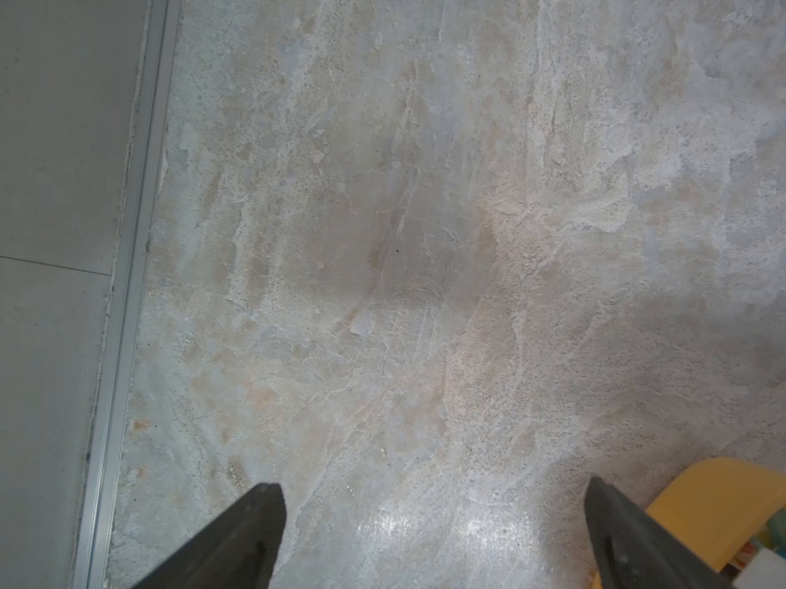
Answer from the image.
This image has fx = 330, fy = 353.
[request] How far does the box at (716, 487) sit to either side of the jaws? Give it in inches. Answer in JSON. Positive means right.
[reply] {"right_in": 5.9}
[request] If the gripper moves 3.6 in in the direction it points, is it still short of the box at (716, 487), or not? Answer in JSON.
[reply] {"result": false}
